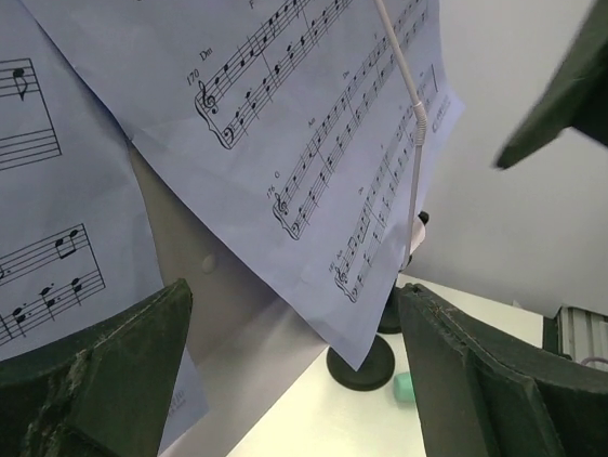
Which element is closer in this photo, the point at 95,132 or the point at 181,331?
the point at 95,132

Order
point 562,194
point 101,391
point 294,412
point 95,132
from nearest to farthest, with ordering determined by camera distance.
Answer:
point 101,391 < point 95,132 < point 294,412 < point 562,194

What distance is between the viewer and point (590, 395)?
46mm

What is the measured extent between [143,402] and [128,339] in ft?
0.066

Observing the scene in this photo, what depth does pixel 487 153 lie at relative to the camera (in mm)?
671

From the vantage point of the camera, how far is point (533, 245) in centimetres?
72.5

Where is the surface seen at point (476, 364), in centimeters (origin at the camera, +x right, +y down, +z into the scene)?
(3.3, 2.6, 7.9)

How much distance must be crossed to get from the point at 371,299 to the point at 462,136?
0.532 metres

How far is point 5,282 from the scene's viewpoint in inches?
4.00

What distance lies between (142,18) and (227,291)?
0.331 feet

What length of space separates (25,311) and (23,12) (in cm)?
7.0

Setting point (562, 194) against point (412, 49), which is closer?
point (412, 49)

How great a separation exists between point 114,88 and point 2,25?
0.083 ft

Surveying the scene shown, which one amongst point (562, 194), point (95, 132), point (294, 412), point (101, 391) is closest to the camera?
point (101, 391)

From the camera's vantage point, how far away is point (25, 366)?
77mm

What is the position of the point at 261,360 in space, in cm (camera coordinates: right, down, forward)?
(-1.9, 5.8, 18.5)

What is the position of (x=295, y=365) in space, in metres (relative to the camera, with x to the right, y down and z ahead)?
(-0.004, 0.063, 0.193)

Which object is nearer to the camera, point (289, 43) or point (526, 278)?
point (289, 43)

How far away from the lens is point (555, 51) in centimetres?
56.0

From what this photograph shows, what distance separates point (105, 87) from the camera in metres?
0.110

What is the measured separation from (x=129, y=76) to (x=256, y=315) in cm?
11.2

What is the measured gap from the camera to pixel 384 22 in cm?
21.8

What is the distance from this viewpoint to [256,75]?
6.11 inches
